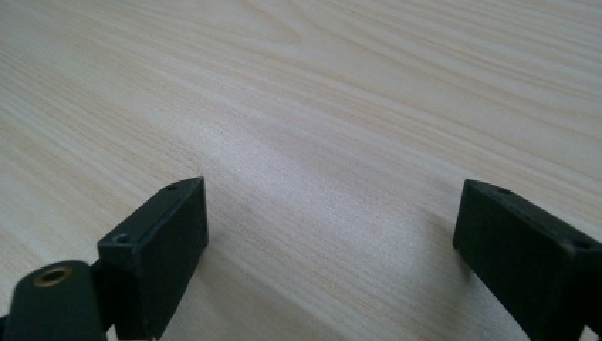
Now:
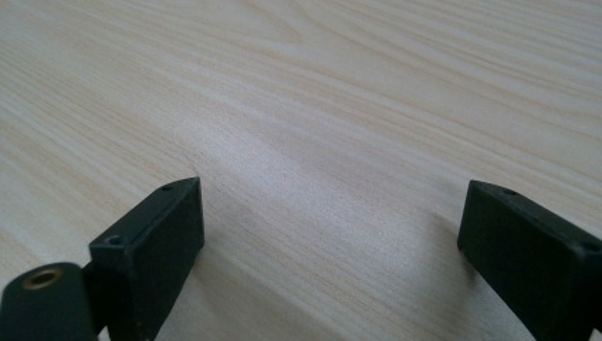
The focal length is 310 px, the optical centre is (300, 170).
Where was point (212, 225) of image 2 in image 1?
[212, 224]
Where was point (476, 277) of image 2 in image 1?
[472, 275]
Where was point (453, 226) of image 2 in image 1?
[450, 224]
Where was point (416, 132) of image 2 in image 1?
[414, 132]
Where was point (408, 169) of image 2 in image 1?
[406, 168]
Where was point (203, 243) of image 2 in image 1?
[207, 242]
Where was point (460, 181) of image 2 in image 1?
[457, 179]
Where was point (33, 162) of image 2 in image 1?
[34, 163]
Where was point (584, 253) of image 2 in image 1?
on the gripper
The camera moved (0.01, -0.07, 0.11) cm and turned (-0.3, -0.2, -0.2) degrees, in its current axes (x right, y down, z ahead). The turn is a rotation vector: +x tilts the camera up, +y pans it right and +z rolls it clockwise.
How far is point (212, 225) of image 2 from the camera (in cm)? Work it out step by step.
In image 1: (212, 224)
Lens distortion: small
Corrected for the turn = (212, 224) rotated by (0.3, 0.2, 0.2) degrees = (213, 222)
Disparity in y = 222 - 225 = -3 px, too small to triangulate
Estimated depth ≈ 10.4 cm
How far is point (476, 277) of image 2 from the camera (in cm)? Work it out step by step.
In image 1: (472, 275)
Lens distortion: small
Corrected for the turn = (472, 275) rotated by (0.3, 0.2, 0.2) degrees = (473, 274)
Disparity in x = 473 - 476 = -3 px, too small to triangulate
Estimated depth ≈ 9.6 cm
